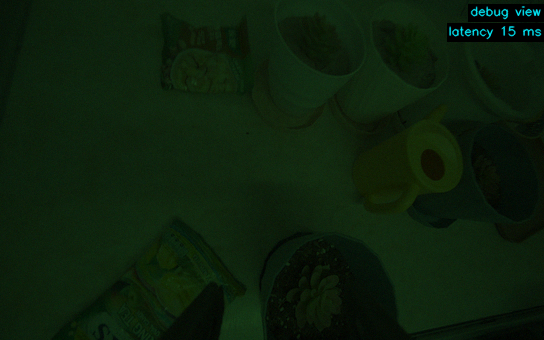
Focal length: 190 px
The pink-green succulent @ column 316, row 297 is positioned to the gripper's right.
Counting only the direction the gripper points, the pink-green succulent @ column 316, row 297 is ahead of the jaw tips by 7.3 centimetres.
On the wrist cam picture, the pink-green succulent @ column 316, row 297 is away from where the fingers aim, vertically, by 11.7 centimetres down.
